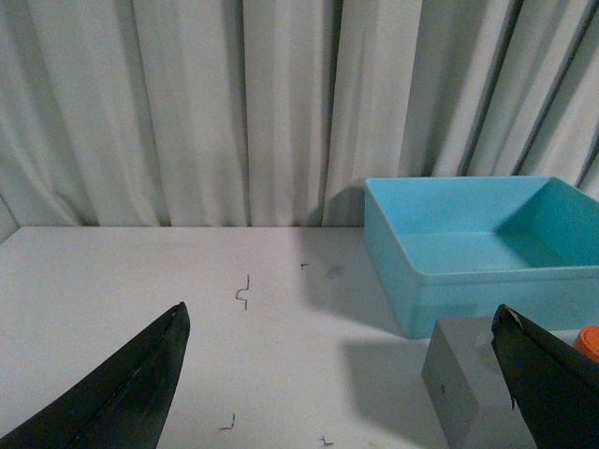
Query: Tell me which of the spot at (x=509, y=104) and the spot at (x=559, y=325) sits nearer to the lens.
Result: The spot at (x=559, y=325) is closer to the camera.
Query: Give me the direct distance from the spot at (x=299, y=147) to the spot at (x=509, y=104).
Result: Straight line: 0.304 m.
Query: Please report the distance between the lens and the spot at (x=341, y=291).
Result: The spot at (x=341, y=291) sits about 0.502 m away.
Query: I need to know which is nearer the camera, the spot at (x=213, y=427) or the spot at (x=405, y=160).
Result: The spot at (x=213, y=427) is the nearer one.
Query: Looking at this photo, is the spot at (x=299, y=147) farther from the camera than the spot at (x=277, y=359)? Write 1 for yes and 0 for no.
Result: 1
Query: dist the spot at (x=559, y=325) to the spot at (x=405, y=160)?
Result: approx 0.303 m
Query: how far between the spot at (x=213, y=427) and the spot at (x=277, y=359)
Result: About 0.095 m, straight-line.
